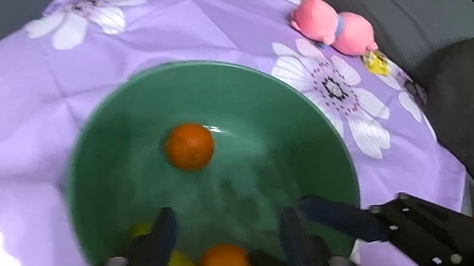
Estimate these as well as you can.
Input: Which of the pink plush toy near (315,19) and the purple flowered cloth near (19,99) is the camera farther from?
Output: the pink plush toy
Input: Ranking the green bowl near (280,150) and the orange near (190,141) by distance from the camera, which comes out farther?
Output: the green bowl
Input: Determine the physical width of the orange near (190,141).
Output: approximately 4.2 cm
